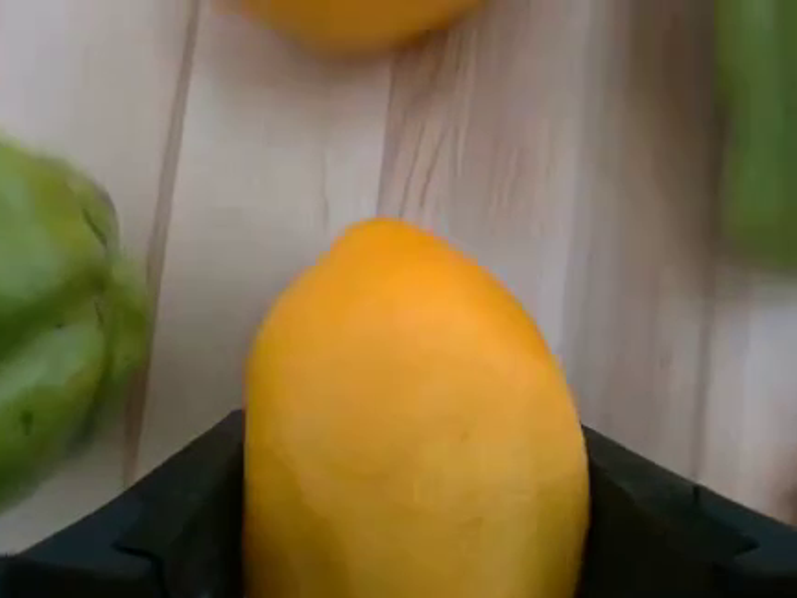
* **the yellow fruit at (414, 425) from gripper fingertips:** 34 millimetres
